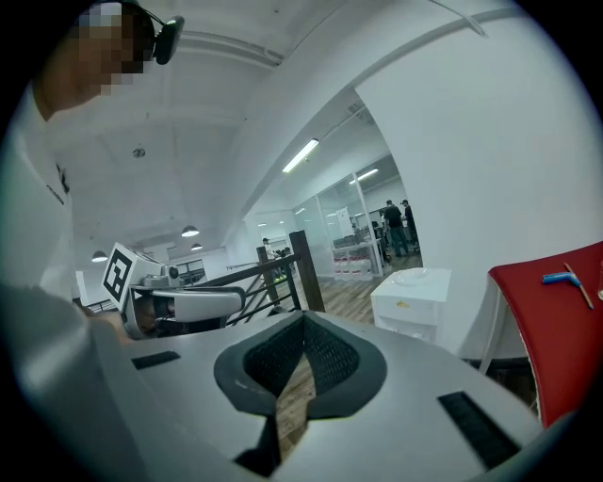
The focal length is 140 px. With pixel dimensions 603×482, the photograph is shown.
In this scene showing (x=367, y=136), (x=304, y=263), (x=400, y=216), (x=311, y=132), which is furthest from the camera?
(x=400, y=216)

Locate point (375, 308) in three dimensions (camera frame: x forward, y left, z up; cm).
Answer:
(54.4, -30.0, -27.9)

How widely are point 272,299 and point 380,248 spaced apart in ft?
8.76

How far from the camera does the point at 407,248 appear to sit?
3667 millimetres

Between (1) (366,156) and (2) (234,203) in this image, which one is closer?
(1) (366,156)

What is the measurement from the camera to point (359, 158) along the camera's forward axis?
8.641 ft

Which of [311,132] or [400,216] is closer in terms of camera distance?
[311,132]

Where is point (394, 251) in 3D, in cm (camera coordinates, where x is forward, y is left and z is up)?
(390.1, -268.9, -26.3)

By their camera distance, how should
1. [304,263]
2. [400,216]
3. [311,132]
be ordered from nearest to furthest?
1. [311,132]
2. [304,263]
3. [400,216]

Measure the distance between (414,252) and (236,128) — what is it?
17.538 ft

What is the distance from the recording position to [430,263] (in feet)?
2.17

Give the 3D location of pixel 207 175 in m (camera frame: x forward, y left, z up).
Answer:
(3.055, 2.510, 1.744)

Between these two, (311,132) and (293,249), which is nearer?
(311,132)

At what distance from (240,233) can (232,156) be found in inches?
81.92

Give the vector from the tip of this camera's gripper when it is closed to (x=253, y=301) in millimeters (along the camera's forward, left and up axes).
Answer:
(2496, 1001, -1102)

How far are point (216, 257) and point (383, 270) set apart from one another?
484.6cm

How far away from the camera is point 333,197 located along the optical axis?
11.283 ft

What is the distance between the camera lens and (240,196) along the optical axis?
2570mm

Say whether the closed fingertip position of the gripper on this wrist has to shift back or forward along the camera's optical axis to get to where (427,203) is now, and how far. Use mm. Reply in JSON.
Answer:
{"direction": "forward", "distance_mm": 517}

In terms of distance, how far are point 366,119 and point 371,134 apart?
32.3 cm

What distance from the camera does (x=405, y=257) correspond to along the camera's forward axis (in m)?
3.48

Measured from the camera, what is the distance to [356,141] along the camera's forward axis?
255.3 centimetres

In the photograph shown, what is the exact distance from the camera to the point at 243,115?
1823mm

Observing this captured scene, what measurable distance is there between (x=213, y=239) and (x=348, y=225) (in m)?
4.53

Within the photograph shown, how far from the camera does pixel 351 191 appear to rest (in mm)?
3052

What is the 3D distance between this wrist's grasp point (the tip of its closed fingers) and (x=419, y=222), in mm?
884

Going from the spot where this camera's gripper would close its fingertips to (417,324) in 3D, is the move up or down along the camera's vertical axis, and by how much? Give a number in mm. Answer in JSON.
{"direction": "down", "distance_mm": 243}
